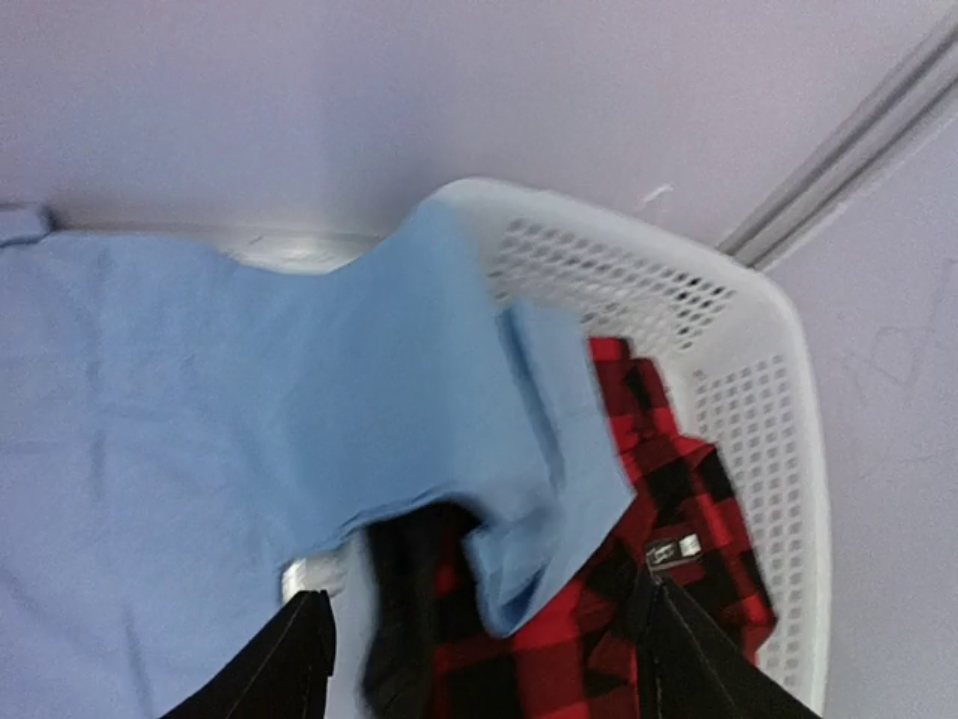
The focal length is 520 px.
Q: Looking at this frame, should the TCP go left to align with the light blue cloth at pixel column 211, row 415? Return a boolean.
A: True
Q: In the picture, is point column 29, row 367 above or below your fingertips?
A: Above
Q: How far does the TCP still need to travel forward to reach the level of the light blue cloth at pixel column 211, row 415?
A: 18.2 centimeters
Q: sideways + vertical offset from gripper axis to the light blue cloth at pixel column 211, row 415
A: 15.6 centimeters left / 7.1 centimeters down
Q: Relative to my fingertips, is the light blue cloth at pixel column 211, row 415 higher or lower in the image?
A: Higher
